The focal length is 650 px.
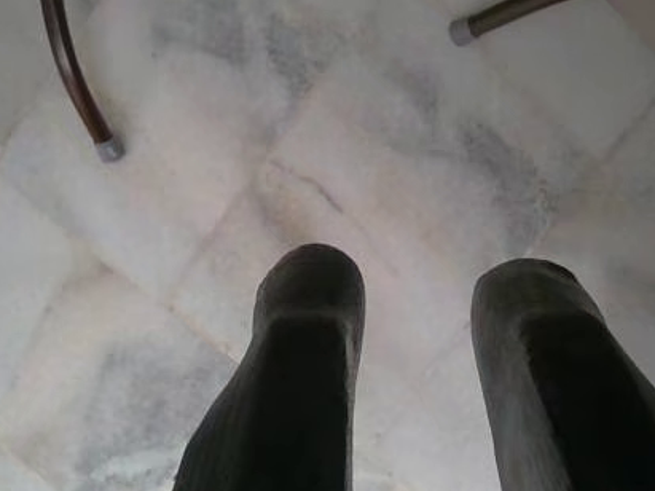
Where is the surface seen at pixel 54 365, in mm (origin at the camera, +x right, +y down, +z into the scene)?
(-308, 137, 759)

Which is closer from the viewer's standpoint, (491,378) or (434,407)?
(491,378)

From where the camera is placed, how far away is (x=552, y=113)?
63.3 centimetres

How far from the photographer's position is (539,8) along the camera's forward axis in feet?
1.917

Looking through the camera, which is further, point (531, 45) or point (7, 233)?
point (7, 233)

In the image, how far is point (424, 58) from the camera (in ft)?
2.183

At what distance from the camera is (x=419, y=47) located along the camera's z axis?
2.189 feet

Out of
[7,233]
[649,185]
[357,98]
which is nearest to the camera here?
[649,185]

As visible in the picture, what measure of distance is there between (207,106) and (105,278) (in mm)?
223

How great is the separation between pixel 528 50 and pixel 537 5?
0.066 metres

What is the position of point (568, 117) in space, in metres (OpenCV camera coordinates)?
(0.238, -0.127, 0.630)

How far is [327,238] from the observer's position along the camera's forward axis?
27.02 inches

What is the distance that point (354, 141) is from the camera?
682mm

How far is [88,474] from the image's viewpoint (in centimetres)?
74.6

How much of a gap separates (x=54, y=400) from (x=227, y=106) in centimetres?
38.6

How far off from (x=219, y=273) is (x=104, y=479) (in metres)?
0.267

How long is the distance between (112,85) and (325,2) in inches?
10.17

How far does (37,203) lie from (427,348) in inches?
18.66

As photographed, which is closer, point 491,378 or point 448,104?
point 491,378

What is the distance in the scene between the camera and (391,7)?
0.675 meters

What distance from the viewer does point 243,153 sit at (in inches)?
27.96

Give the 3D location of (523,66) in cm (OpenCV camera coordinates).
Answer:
(19.7, -18.0, 64.1)

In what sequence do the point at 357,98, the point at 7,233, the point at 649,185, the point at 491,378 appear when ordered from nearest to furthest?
the point at 491,378 → the point at 649,185 → the point at 357,98 → the point at 7,233
